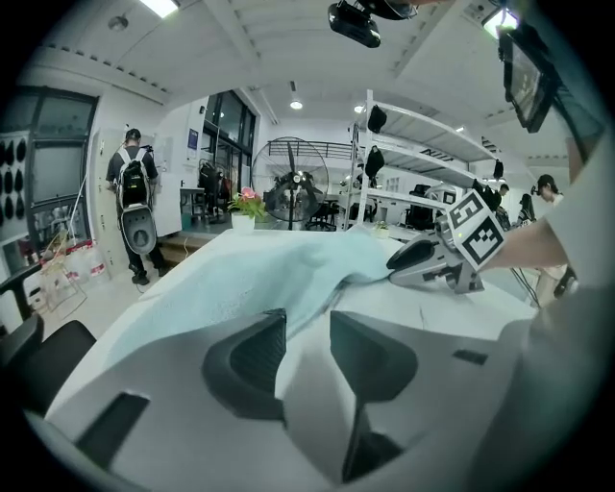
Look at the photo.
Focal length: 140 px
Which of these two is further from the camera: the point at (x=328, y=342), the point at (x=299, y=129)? the point at (x=299, y=129)
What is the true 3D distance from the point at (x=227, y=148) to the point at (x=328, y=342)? 5.79 m
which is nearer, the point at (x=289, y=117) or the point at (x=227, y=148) the point at (x=227, y=148)
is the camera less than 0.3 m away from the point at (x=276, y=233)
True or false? false
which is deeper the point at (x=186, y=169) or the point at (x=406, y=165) the point at (x=186, y=169)
